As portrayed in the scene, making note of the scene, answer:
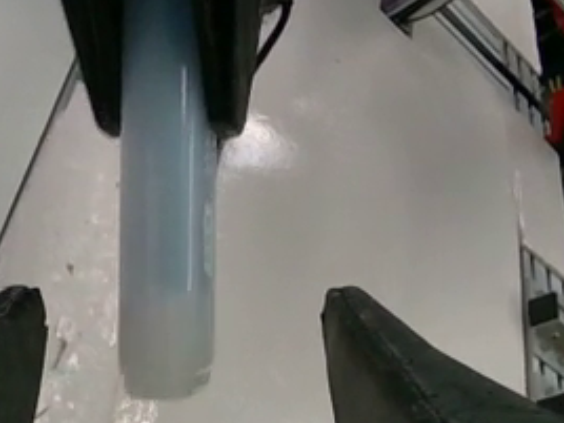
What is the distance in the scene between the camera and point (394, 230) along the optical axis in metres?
0.699

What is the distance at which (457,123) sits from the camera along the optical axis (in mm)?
884

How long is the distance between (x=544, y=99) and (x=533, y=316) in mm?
413

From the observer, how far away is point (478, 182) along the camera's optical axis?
859 mm

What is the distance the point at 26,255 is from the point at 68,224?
0.036 meters

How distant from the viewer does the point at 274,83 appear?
0.653m

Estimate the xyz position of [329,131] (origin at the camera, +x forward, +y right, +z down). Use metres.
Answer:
(0.684, 0.038, -0.066)

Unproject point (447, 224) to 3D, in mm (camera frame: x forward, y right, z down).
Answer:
(770, 150, 11)

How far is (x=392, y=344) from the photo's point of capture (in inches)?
4.39

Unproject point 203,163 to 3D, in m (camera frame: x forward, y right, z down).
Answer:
(0.141, -0.014, -0.008)

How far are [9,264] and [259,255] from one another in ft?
0.636

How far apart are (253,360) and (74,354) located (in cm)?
13.3

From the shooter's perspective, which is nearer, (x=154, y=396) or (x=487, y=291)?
(x=154, y=396)

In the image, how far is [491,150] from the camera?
0.920 m

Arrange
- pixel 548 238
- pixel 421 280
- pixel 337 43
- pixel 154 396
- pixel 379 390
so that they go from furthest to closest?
pixel 548 238, pixel 337 43, pixel 421 280, pixel 154 396, pixel 379 390

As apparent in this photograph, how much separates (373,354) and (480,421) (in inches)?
0.96

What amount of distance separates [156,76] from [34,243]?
1.011ft

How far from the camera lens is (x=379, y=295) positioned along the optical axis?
64.3cm

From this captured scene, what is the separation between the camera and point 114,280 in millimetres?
452

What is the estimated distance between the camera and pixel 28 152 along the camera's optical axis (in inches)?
17.52

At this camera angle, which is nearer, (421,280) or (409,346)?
(409,346)

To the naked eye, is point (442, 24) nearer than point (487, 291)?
No

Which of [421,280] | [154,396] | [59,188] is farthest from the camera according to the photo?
[421,280]
